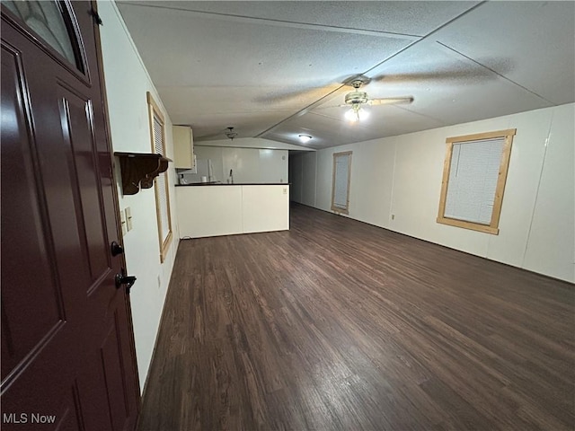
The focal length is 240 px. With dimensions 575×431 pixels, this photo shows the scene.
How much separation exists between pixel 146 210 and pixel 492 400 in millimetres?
2634

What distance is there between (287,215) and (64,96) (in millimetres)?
4875

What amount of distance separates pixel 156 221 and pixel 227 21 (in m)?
1.69

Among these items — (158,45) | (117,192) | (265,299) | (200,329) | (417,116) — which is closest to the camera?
(117,192)

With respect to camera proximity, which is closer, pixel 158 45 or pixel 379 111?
pixel 158 45

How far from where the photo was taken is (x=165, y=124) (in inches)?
131

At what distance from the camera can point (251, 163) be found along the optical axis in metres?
8.34

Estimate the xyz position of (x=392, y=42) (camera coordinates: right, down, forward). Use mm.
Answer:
(801, -1323, 1872)

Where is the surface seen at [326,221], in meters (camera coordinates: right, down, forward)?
(1.07, 0.16, 6.67)

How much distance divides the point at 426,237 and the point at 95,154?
5.22 metres

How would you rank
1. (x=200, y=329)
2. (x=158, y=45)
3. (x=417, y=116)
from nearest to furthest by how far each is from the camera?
(x=158, y=45), (x=200, y=329), (x=417, y=116)

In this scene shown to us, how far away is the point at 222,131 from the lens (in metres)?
5.73

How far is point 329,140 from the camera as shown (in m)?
6.83

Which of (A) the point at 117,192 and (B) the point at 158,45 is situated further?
(B) the point at 158,45

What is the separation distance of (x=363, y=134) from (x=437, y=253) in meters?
3.06

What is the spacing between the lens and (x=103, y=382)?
0.94m

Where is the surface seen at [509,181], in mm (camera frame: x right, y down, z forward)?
(3162, -479, 3480)

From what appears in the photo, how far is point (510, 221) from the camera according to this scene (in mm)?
3496

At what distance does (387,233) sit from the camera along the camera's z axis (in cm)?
539

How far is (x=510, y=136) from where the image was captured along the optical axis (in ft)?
11.3

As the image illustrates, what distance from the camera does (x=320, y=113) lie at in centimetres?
443

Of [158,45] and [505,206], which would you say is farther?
[505,206]

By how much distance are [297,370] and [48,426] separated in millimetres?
1397
